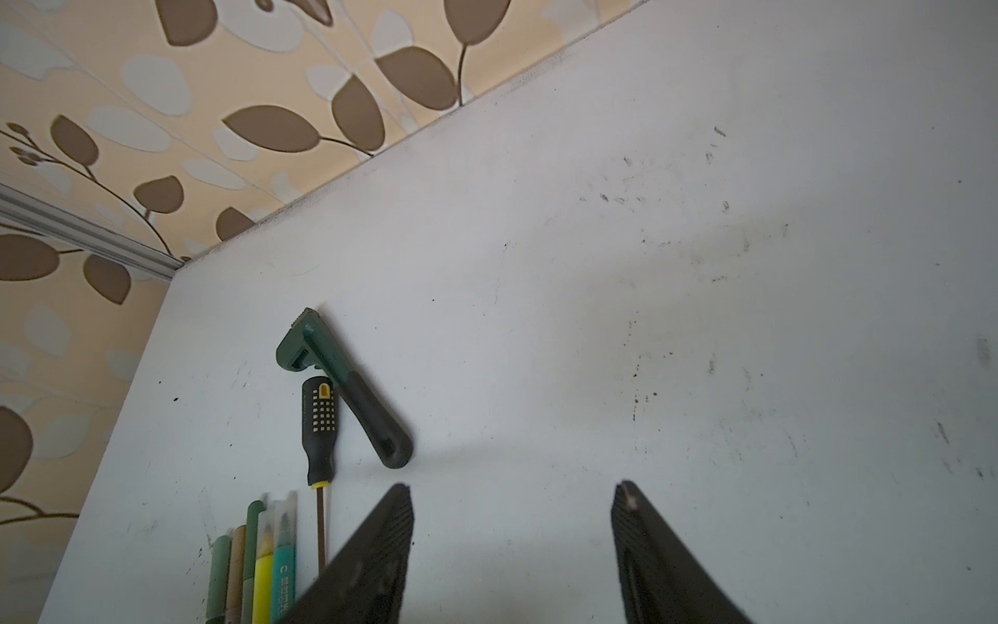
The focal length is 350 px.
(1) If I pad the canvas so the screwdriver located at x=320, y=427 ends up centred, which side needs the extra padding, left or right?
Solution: Left.
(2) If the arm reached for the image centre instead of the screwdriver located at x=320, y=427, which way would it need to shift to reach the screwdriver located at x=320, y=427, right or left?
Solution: Left.
